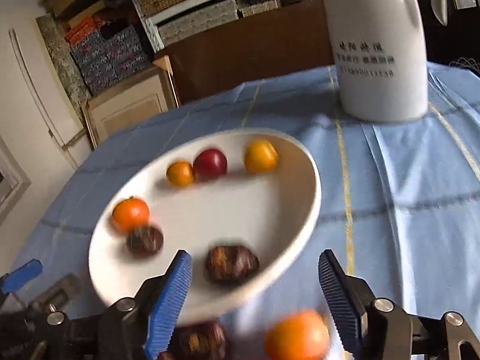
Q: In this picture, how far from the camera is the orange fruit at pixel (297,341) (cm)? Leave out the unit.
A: 12.9
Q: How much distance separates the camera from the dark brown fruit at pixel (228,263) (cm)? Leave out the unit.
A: 18.3
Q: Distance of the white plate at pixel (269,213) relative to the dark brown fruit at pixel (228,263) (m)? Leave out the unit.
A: 0.077
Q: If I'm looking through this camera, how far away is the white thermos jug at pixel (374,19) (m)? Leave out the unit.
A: 0.227
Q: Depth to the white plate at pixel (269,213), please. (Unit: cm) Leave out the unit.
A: 24.5
